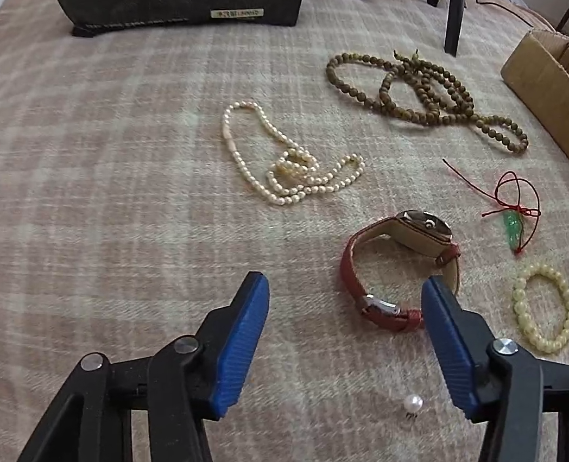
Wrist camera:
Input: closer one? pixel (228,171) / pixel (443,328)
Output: pixel (443,328)
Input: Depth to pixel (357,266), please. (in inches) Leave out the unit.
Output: 6.4
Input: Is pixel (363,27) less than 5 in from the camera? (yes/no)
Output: no
